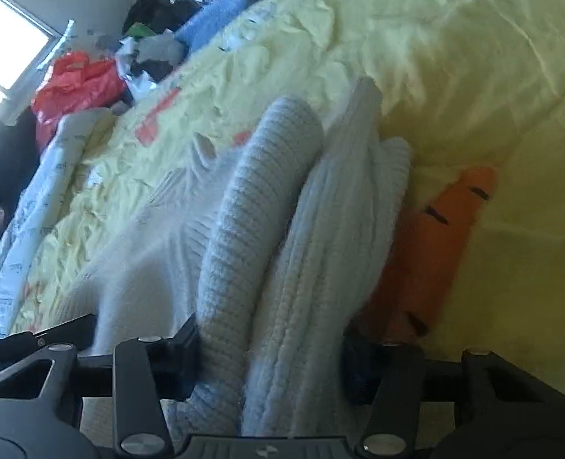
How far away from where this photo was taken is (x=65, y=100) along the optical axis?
0.95 meters

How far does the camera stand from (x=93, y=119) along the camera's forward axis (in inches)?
31.99

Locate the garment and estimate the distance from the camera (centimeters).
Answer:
(271, 218), 12.2 centimeters

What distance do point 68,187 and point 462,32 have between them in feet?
2.39

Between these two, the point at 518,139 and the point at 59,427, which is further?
the point at 518,139

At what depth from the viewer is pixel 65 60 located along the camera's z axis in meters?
0.93

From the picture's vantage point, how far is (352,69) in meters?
0.28

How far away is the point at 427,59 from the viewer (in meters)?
0.23

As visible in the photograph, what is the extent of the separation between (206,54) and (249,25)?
10.8cm

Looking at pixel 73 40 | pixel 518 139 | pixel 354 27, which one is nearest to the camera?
pixel 518 139

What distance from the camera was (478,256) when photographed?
0.15 meters

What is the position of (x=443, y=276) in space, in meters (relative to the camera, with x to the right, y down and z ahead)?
(0.065, 0.019, 0.156)

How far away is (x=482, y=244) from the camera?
150 millimetres

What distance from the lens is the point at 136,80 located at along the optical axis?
80.5cm

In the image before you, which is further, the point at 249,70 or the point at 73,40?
the point at 73,40

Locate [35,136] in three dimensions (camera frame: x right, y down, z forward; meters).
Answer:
(-0.745, -0.282, 1.062)

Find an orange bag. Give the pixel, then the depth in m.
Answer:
[78, 86], 0.942 m

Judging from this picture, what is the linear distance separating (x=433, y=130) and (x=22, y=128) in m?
1.26

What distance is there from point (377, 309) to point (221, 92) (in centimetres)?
35.2
